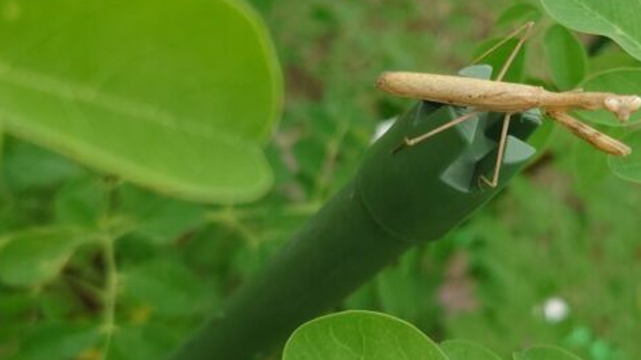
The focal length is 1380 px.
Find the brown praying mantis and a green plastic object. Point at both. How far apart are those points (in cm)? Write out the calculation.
Brown praying mantis: pixel (512, 103), depth ≈ 21.7 cm
Green plastic object: pixel (312, 273), depth ≈ 21.7 cm
Difference in the image plane ≈ 4.1 cm
Depth difference = 21.7 − 21.7 = 0.0 cm
Total distance = √(difference in the image plane² + depth difference²) = √(4.1² + 0.0²) = 4.1 cm
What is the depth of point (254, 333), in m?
0.232
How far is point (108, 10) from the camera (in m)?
0.128
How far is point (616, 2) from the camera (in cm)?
23.9
